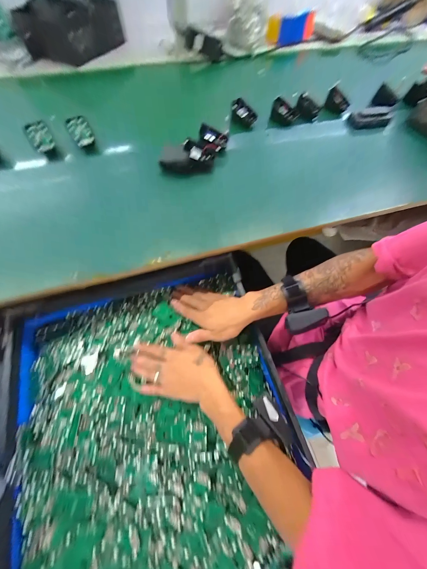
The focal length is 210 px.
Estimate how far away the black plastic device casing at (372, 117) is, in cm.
56.3
